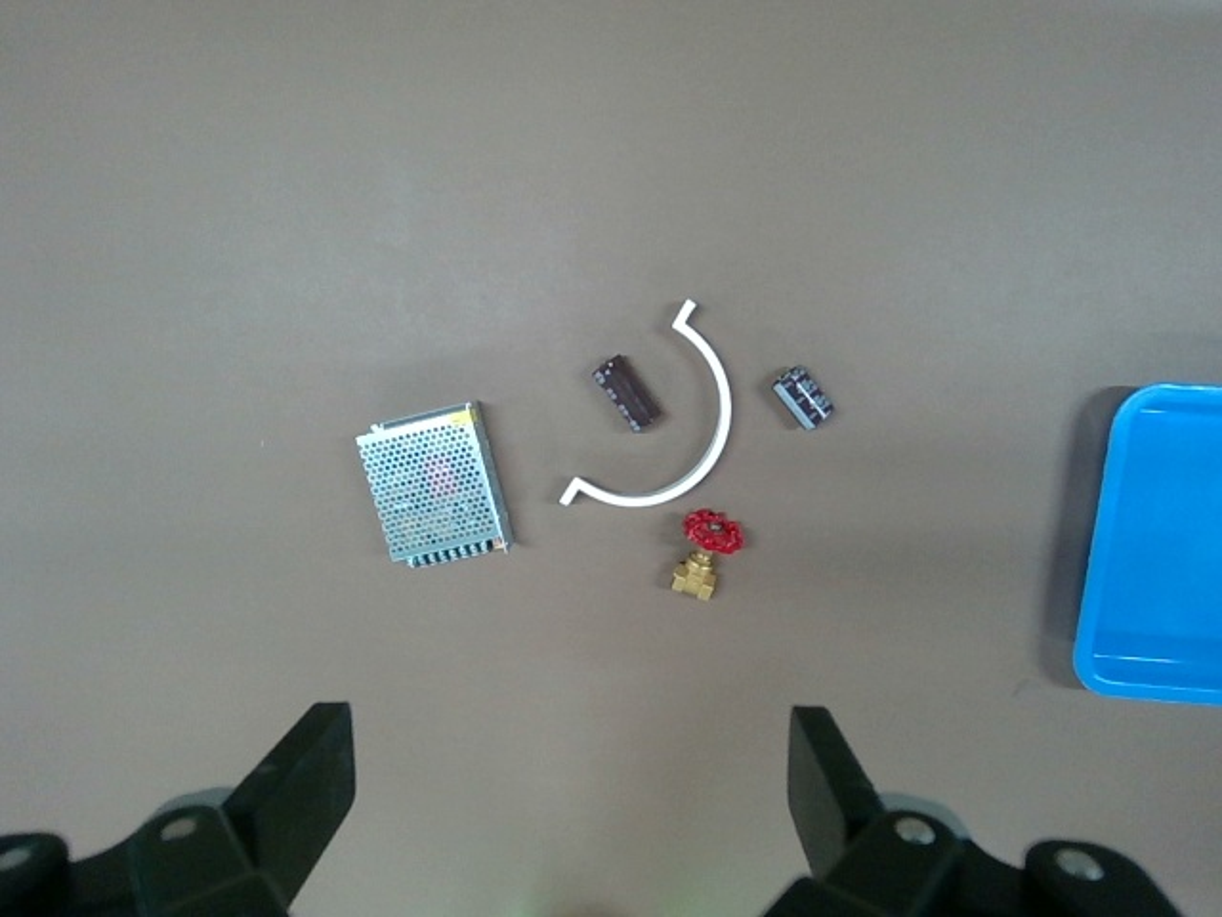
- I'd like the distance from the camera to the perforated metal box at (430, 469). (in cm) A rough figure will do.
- Approximately 61 cm.
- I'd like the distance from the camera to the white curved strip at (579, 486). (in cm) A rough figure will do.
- Approximately 62 cm.
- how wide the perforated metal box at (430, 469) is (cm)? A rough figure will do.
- About 11 cm, judging by the image.
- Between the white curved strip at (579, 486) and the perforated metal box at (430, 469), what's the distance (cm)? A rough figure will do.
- Approximately 12 cm.
